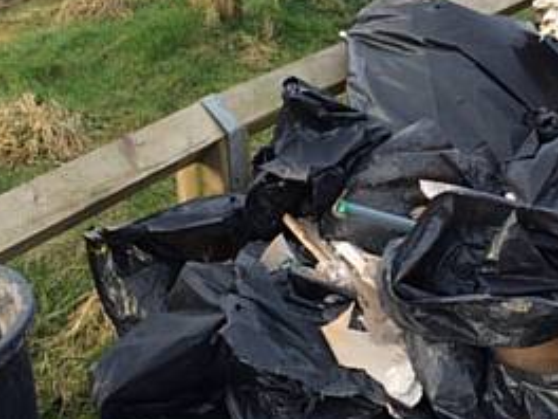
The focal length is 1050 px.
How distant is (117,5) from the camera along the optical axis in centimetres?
801

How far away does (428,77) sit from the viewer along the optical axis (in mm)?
3647

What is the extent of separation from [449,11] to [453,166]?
120cm

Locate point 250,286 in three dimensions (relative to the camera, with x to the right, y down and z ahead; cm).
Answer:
(-7, 20, 280)

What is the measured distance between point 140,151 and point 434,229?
1.07 meters

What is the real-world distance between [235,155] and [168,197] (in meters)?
1.41

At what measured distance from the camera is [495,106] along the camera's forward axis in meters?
3.60

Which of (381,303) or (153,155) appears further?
(153,155)

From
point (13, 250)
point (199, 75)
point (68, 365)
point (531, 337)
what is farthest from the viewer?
point (199, 75)

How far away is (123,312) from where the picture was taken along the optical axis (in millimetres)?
3133

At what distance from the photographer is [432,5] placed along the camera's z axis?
13.0 feet

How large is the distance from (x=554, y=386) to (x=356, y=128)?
3.96 feet

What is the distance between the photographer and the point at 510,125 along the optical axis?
354 cm

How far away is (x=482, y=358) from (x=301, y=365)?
0.45m

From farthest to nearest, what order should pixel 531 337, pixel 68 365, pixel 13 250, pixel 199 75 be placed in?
pixel 199 75, pixel 68 365, pixel 13 250, pixel 531 337

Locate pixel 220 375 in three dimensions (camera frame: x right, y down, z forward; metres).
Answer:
(-0.14, 0.41, 2.66)

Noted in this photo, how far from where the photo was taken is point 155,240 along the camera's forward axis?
123 inches

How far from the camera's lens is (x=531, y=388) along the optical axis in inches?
88.0

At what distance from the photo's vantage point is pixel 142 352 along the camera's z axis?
2.63m

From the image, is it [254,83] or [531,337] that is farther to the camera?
[254,83]

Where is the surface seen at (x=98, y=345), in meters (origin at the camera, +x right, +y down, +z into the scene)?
(-0.55, 0.42, 3.36)

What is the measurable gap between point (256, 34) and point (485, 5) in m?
2.30

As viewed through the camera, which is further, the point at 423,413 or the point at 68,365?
the point at 68,365
